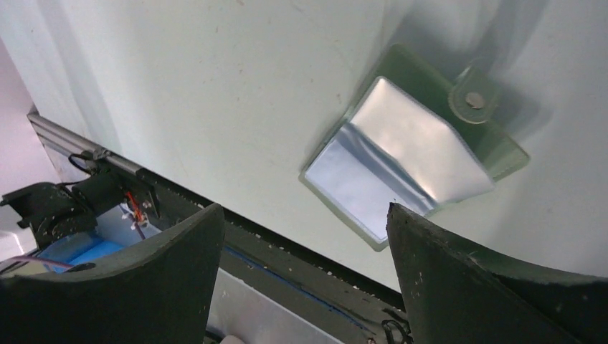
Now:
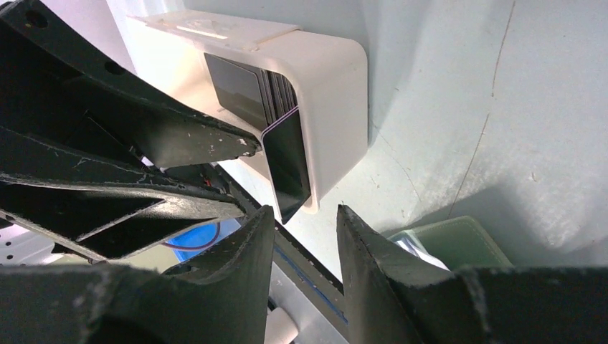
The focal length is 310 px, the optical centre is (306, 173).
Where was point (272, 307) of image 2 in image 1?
[217, 339]
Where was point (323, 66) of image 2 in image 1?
out of view
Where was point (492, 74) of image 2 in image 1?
out of view
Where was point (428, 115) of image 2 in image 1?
out of view
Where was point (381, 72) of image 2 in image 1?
out of view
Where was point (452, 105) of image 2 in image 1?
out of view
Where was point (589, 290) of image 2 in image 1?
on the gripper
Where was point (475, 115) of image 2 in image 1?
out of view
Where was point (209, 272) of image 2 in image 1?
on the gripper
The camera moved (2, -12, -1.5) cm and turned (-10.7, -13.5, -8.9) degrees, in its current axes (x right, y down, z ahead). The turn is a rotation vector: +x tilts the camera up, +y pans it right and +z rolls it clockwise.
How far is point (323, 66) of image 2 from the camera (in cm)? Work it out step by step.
Same point in image 1: out of view, so can't triangulate
Estimated depth ≈ 14.8 cm
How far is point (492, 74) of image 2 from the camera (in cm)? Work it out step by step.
Same point in image 1: out of view, so can't triangulate
Estimated depth ≈ 13.2 cm
